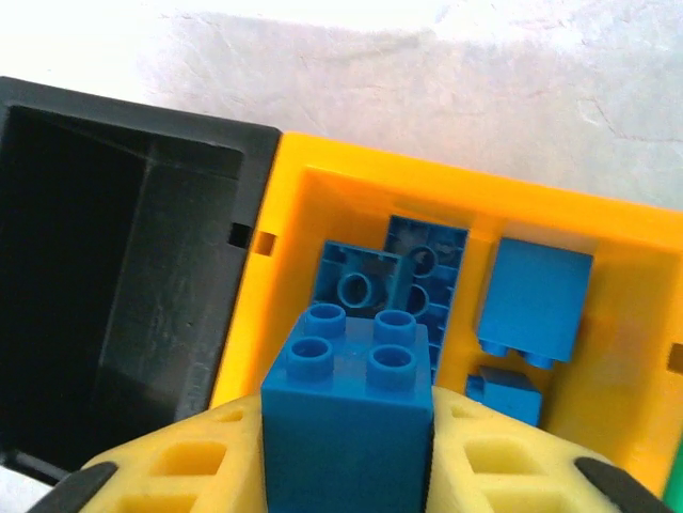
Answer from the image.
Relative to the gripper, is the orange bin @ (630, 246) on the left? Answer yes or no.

No

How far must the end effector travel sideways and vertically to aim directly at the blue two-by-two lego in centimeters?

0.1 cm right, then 1.5 cm up

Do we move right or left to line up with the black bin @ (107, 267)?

Left

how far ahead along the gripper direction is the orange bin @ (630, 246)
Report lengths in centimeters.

~3.3 cm

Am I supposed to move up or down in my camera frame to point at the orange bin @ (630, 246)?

Up

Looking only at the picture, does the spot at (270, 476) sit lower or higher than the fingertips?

Lower

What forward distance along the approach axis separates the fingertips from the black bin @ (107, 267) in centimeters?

~12.9 cm

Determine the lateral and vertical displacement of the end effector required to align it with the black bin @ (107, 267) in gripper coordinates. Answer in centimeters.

12.4 cm left, then 3.0 cm down

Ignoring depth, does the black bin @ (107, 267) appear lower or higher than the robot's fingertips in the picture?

Higher

